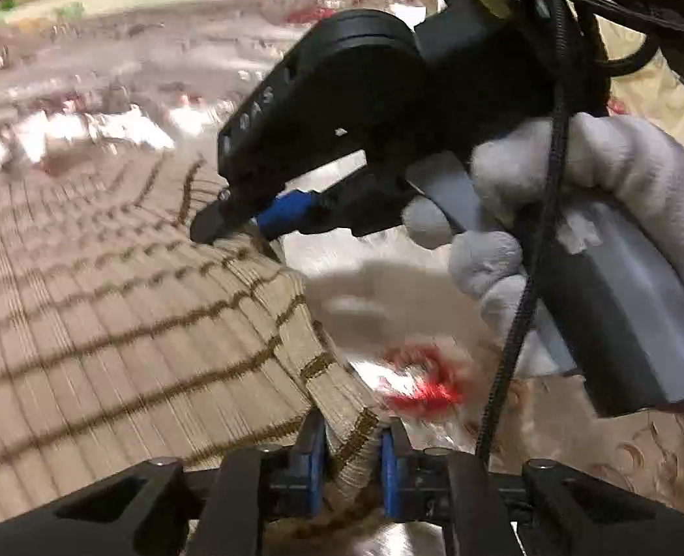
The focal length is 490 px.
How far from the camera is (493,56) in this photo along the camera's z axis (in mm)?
128

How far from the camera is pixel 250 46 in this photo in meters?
0.56

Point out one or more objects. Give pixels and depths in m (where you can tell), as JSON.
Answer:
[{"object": "bedspread", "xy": [47, 76], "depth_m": 0.465}, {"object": "knit garment", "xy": [105, 318], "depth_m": 0.165}, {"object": "black cable", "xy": [535, 278]}]

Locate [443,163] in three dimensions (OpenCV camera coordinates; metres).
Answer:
(0.035, -0.040, 0.163)

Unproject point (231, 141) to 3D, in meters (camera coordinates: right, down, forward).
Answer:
(-0.039, -0.048, 0.163)

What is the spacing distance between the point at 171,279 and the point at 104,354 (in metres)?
0.05

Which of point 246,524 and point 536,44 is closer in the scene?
point 246,524

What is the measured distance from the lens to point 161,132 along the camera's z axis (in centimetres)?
36.6

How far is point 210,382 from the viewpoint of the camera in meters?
0.16

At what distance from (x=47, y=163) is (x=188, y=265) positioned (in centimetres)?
21.7

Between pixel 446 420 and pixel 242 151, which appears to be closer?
pixel 242 151

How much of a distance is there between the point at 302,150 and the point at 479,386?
5.39 inches

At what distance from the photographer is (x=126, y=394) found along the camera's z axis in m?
0.15

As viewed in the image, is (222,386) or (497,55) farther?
(222,386)

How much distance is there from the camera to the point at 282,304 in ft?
0.63

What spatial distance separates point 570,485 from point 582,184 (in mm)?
81

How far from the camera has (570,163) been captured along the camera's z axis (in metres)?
0.12

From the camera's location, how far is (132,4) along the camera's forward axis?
748 mm
